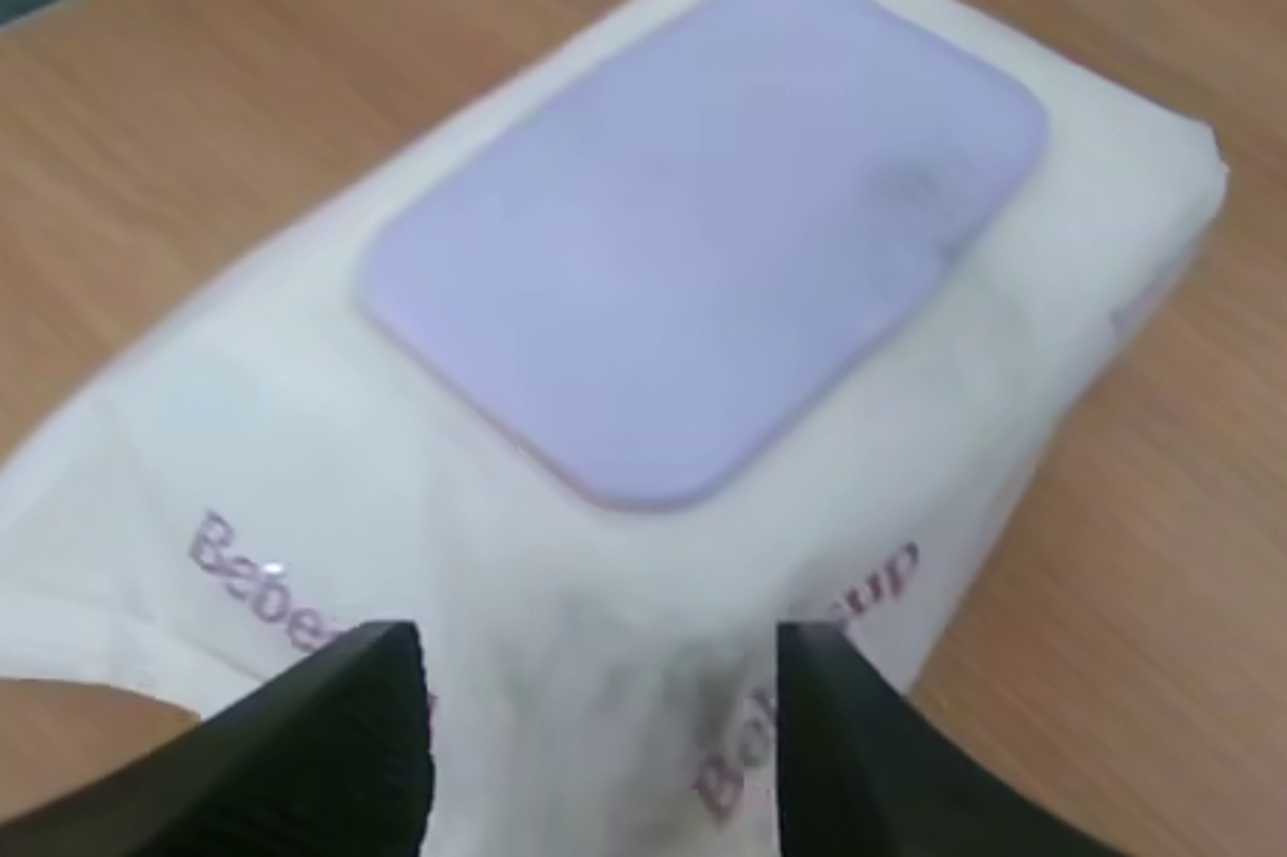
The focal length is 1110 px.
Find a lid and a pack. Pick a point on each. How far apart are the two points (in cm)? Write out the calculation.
Lid: pixel (705, 224), depth ≈ 16.5 cm
Pack: pixel (618, 439), depth ≈ 14.6 cm
Gap in the image plane ≈ 3.3 cm
Depth gap = 16.5 - 14.6 = 1.9 cm
Total distance = √(gap in the image plane² + depth gap²) = √(3.3² + 1.9²) = 3.8 cm
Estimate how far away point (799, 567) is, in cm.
14.4
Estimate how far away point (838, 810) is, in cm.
8.4
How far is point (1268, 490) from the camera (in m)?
0.243
